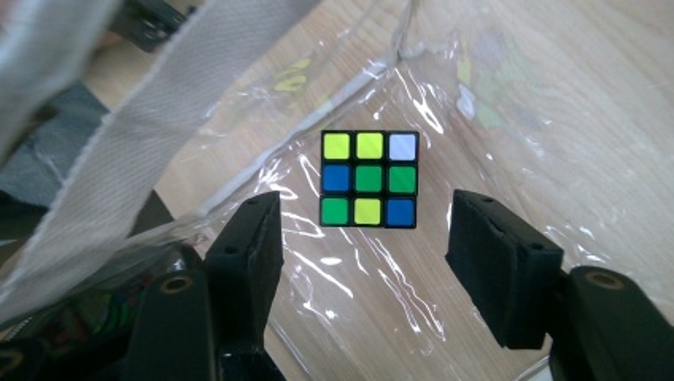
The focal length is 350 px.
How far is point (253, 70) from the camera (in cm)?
26.9
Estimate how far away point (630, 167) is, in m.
0.230
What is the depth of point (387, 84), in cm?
25.3
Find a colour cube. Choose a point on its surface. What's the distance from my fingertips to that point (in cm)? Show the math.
Where the fingertips would meet: pixel (363, 210), depth ~ 11.2 cm
Colour cube: pixel (367, 157), depth ~ 19.8 cm
Forward = object depth - fingertip depth = 19.8 - 11.2 = 8.6 cm
Right of the fingertips ~ 0.9 cm
Down from the fingertips ~ -2.5 cm
Total distance = sqrt(forward**2 + right**2 + down**2) = sqrt(8.6**2 + 0.9**2 + (-2.5)**2) = 9.0 cm
